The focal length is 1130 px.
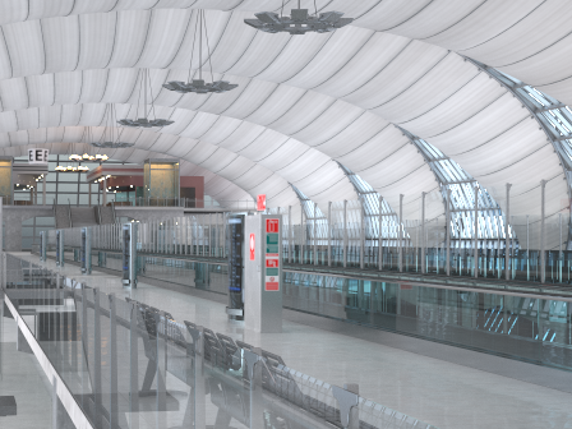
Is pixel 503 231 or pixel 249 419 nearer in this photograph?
pixel 249 419

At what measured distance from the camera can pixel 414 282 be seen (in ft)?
48.3

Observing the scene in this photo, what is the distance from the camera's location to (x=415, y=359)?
13701mm

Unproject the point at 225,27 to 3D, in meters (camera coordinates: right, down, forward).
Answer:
(-3.40, -10.42, 63.24)

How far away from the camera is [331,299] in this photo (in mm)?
18091

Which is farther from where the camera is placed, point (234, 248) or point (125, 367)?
point (234, 248)

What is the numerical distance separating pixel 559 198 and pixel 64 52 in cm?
5242

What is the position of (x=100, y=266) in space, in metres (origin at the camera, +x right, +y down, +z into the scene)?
(-8.16, 2.27, 49.28)

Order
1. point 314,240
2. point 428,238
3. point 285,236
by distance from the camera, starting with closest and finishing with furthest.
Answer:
point 428,238 → point 314,240 → point 285,236

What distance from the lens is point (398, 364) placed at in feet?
43.0

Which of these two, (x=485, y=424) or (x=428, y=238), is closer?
(x=485, y=424)

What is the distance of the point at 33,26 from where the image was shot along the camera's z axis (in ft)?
197

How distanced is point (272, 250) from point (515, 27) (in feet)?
118

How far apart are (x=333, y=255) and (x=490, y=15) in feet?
98.4

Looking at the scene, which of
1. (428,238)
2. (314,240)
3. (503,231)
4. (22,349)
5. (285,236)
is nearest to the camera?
(503,231)

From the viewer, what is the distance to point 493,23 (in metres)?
50.7

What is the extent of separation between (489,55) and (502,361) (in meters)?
43.6

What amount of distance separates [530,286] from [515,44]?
39199mm

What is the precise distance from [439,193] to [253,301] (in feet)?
11.0

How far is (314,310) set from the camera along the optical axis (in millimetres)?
18926

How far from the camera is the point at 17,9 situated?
46612mm

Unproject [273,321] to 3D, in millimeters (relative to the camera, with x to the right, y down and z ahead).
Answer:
(-191, 1637, 17375)

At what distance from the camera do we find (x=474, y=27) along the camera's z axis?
51.3 meters
